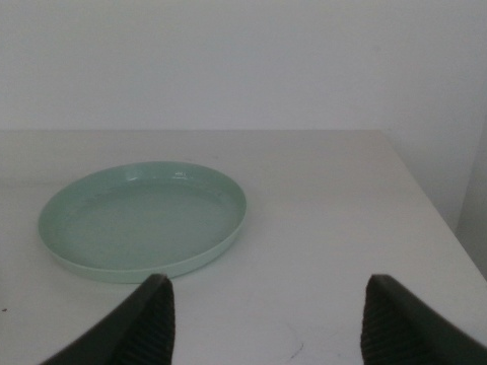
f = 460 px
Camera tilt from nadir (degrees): 61
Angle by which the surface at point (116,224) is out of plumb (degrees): 89
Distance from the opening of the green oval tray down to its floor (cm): 1.7
